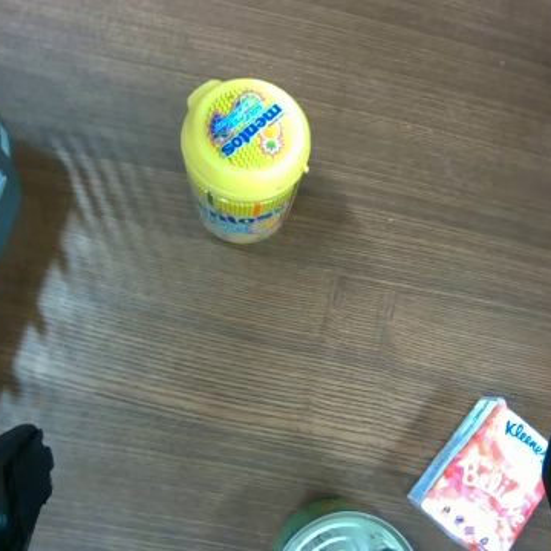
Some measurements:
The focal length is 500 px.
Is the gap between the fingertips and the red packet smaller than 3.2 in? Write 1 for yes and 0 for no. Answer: 0
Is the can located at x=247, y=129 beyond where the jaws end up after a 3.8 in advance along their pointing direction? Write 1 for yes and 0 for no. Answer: 1
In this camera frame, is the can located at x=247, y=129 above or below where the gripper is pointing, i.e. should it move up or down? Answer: up
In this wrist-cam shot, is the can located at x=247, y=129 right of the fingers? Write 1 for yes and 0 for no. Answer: 0
